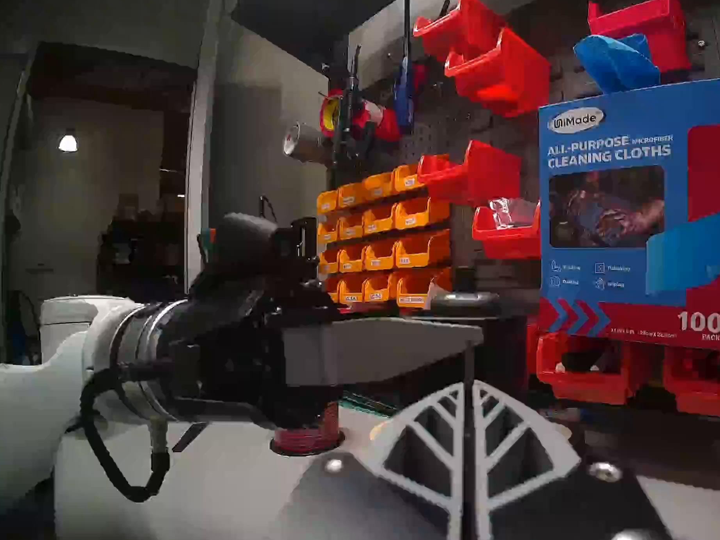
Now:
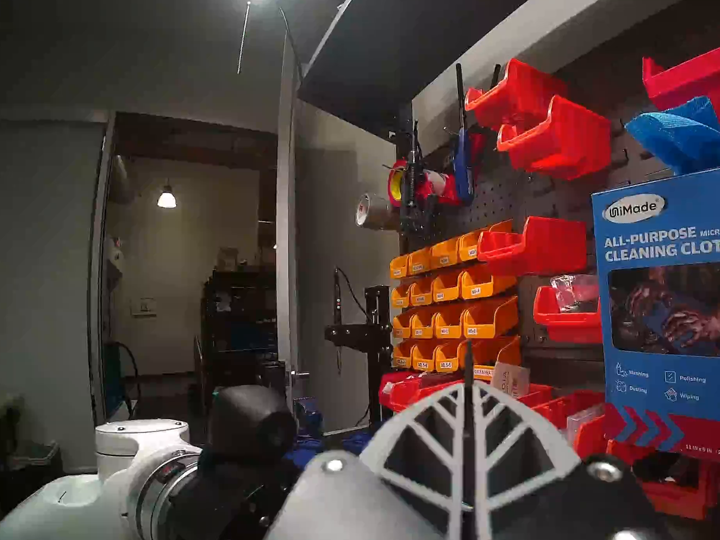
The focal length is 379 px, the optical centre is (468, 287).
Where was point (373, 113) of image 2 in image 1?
[306, 46]
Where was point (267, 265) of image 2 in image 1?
[170, 214]
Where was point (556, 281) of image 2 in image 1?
[493, 203]
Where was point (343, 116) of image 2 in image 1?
[278, 44]
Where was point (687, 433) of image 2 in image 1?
[612, 318]
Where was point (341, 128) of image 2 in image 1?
[266, 64]
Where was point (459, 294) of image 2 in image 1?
[392, 224]
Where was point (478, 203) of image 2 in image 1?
[414, 139]
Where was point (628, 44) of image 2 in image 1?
[573, 1]
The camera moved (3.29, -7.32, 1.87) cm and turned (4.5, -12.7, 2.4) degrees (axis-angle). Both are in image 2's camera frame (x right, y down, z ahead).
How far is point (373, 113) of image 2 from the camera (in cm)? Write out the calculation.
In image 1: (306, 46)
Lens distortion: too large to triangulate
Depth ~ 106.4 cm
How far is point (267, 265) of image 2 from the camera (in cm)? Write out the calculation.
In image 1: (170, 214)
Lens distortion: too large to triangulate
Depth ~ 403.1 cm
